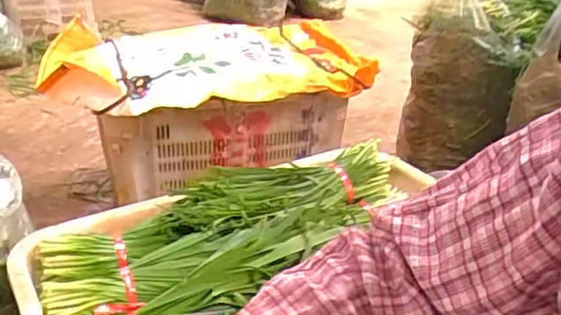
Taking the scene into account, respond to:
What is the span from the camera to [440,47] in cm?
146.6

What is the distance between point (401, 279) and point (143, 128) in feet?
3.240

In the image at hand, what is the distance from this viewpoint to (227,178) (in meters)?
0.889

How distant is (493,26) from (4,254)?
1.231 m

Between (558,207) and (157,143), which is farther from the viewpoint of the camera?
(157,143)

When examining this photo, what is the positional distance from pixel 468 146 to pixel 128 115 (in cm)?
93.5

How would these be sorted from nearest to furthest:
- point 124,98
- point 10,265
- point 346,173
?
1. point 10,265
2. point 346,173
3. point 124,98

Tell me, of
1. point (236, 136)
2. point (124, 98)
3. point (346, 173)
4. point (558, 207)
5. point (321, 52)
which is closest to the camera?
point (558, 207)

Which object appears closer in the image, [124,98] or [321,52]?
[124,98]

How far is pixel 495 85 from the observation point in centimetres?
153.4

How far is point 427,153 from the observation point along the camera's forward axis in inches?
62.62

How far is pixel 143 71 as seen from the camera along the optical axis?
1474mm

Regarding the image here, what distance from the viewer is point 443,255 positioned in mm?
316

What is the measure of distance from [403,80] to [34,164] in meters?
1.483

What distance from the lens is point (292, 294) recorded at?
346 millimetres

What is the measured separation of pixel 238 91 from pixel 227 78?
0.051 m

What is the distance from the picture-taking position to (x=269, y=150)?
138.4cm

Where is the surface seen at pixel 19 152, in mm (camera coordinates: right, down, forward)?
(-798, -15, 1691)

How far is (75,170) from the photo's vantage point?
5.407 ft

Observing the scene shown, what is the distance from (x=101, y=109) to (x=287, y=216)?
0.626 meters

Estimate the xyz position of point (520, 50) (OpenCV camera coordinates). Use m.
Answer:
(0.603, -0.269, 1.460)

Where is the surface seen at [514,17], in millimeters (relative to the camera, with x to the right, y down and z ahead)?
(595, -355, 1482)

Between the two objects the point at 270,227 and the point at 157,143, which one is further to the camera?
the point at 157,143
